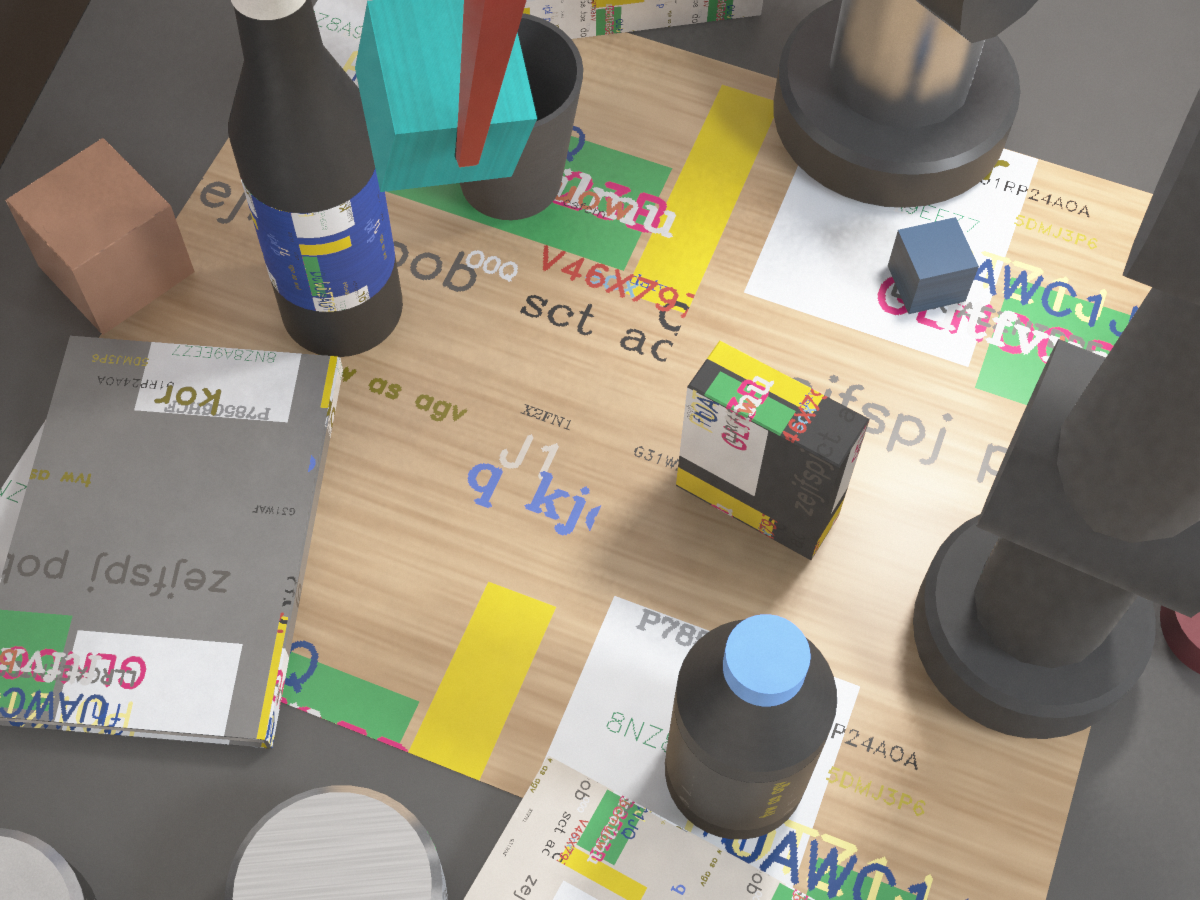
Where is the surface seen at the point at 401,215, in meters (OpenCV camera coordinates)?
(-0.101, -0.120, 0.826)

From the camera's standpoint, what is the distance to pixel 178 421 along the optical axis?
75.3 centimetres

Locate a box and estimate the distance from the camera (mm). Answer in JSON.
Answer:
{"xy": [767, 449], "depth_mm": 678}

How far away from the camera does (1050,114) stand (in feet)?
2.835

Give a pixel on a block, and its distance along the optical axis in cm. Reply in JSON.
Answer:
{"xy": [427, 97], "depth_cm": 53.2}

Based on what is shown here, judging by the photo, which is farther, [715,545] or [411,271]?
[411,271]

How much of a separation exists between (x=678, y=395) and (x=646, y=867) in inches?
9.08

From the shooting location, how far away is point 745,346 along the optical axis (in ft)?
2.595

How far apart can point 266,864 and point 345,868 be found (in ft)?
0.102

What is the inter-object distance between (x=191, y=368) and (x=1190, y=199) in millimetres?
560

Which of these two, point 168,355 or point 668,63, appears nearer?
point 168,355

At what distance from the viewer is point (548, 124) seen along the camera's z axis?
754 millimetres

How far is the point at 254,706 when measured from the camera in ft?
2.255

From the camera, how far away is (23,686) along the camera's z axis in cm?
69.0

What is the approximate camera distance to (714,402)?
672 millimetres

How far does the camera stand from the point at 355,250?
0.718m

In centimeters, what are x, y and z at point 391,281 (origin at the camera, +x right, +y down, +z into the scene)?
(-9.9, -8.0, 76.5)

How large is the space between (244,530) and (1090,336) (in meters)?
0.417

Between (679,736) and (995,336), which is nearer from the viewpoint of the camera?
(679,736)
